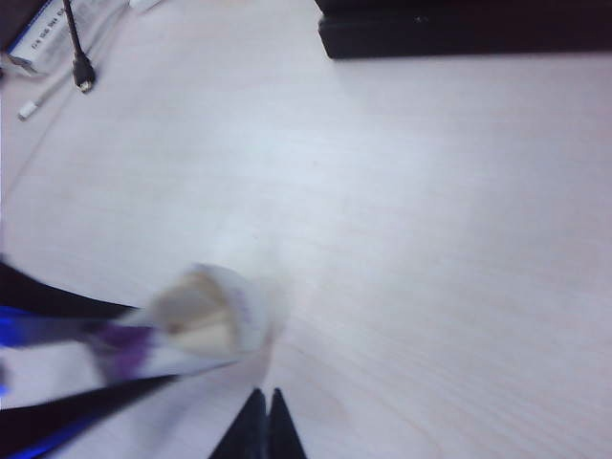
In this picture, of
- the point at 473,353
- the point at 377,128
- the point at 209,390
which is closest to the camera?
the point at 473,353

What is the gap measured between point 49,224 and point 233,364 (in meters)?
0.248

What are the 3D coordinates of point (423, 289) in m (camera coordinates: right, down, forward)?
(0.055, 0.030, 0.213)

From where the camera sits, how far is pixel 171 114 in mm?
374

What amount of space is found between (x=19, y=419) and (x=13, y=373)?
0.186m

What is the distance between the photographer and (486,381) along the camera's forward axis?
18.4cm

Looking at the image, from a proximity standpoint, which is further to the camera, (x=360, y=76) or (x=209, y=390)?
(x=360, y=76)

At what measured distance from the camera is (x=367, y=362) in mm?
209

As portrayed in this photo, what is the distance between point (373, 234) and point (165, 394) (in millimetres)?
151

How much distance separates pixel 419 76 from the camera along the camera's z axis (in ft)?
0.891

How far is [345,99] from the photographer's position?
0.291 m

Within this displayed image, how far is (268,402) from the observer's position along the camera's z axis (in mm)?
89

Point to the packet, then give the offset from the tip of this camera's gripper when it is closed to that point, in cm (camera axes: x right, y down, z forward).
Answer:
(196, 326), offset (-4.2, 0.6, 9.6)

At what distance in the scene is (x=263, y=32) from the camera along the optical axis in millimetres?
367

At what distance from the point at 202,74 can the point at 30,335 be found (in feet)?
0.839

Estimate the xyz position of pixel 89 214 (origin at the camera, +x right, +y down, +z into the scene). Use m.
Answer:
(-0.185, -0.011, 0.363)

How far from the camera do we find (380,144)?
0.262 m

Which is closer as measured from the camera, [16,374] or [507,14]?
[507,14]
